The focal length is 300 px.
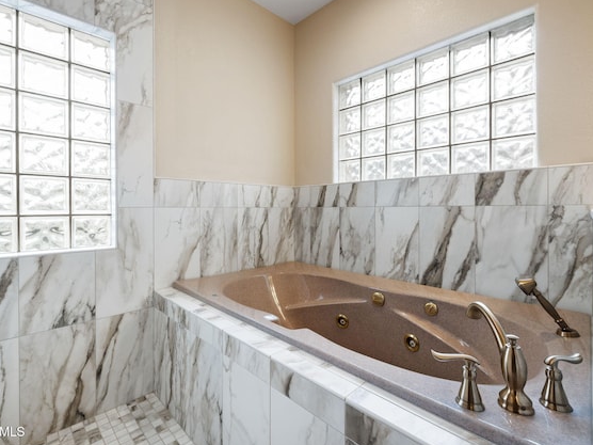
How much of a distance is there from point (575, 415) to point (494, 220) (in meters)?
1.09

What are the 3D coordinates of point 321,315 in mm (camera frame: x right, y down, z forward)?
(163, 612, 1976)

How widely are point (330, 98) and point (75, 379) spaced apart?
2.46 meters

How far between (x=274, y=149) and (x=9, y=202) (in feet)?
5.69

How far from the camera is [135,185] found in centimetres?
172

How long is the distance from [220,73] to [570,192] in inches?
86.0

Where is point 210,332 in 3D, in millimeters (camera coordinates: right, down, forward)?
(-367, 469, 1268)

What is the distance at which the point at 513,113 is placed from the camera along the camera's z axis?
1658mm

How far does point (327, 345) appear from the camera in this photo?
1.05 metres

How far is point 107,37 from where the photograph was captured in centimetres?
168

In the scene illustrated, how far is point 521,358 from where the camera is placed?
75 cm

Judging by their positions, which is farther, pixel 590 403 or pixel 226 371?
pixel 226 371

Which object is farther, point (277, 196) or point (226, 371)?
point (277, 196)

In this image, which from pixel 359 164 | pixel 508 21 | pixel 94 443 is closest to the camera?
pixel 94 443

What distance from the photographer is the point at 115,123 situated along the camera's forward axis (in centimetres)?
164

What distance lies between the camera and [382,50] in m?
2.10

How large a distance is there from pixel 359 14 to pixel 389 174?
1190 mm

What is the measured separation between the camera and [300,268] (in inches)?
92.7

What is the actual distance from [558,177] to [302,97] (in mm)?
1902

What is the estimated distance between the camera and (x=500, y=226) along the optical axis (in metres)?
1.59

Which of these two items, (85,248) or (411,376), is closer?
(411,376)

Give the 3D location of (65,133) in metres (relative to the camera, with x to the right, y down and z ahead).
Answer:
(-1.22, -0.47, 1.56)

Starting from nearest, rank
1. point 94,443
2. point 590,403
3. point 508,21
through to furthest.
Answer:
1. point 590,403
2. point 94,443
3. point 508,21
